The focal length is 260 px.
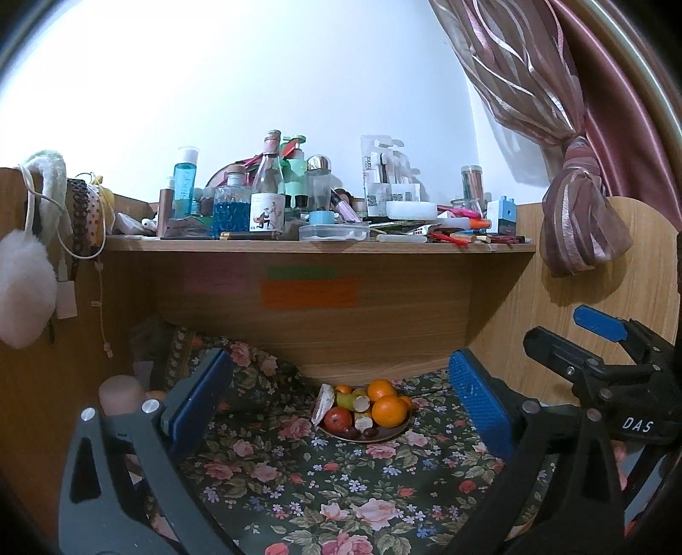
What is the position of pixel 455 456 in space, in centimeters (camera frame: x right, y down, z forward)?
(18.3, 28.8, 31.8)

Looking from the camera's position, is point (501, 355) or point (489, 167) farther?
point (489, 167)

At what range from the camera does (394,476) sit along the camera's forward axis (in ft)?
0.967

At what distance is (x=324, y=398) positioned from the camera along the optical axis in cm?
43.2

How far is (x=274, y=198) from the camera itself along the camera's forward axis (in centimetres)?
34.1

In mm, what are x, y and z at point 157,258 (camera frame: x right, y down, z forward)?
(-399, -37, 468)

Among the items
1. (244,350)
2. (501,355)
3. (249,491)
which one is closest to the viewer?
(249,491)

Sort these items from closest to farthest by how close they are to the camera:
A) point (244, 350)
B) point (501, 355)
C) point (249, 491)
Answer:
point (249, 491) < point (244, 350) < point (501, 355)

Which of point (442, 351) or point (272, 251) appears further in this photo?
point (442, 351)

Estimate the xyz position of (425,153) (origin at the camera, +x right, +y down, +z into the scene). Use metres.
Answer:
(0.209, -0.305, 0.577)

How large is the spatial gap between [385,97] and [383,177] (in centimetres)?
24.7

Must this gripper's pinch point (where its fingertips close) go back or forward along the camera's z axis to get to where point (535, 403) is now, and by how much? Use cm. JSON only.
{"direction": "back", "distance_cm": 7.2}

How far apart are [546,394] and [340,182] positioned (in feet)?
2.026

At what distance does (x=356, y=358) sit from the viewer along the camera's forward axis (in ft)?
1.940

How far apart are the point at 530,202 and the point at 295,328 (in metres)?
0.598

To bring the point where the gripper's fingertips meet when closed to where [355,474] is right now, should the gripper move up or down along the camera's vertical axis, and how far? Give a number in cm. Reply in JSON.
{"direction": "down", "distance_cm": 25.6}

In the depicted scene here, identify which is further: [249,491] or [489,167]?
[489,167]

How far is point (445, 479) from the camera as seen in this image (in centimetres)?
27.5

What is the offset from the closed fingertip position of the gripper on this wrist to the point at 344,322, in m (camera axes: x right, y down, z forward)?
(0.007, 0.067, 0.445)

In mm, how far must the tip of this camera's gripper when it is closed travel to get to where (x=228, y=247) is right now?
242

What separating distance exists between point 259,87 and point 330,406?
0.692m

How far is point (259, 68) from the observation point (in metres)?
0.464

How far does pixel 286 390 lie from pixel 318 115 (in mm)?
599

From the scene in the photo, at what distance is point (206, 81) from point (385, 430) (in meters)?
0.846

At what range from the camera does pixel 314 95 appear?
50.4 cm

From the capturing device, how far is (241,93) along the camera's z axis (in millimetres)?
466

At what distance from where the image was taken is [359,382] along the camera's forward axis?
0.598m
